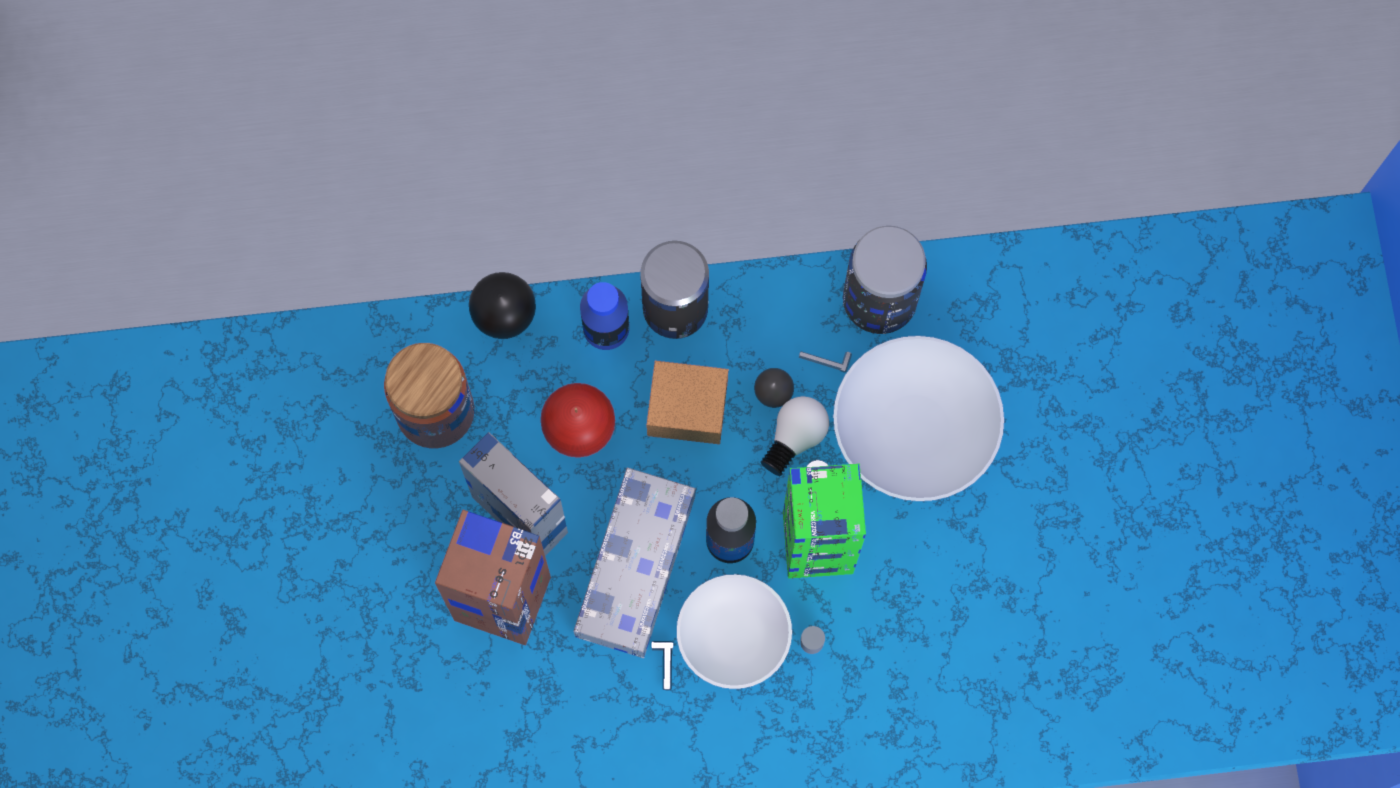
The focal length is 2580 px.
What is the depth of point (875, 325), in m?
2.559
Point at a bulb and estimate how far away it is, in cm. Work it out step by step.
Position in the image: (796, 432)
Edge pixels: (784, 471), (812, 398)
Size in the image = √((812 - 784)² + (471 - 398)²) = 78 px
Actual size ≈ 7.7 cm
Distance = focal length × actual size / size in the image = 2580 × 7.7 / 78 = 254.7 cm
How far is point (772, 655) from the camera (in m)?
2.495
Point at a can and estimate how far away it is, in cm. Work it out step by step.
Position in the image: (675, 289)
Edge pixels: (641, 290), (708, 290)
Size in the image = 708 - 641 = 67 px
Actual size ≈ 6.4 cm
Distance = focal length × actual size / size in the image = 2580 × 6.4 / 67 = 246.4 cm
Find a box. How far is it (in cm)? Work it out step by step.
Position in the image: (823, 520)
Edge pixels: (784, 523), (864, 518)
Size in the image = √((864 - 784)² + (523 - 518)²) = 80 px
Actual size ≈ 7.4 cm
Distance = focal length × actual size / size in the image = 2580 × 7.4 / 80 = 238.7 cm
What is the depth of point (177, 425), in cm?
256.5
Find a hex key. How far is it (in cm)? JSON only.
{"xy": [828, 362], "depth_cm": 257.8}
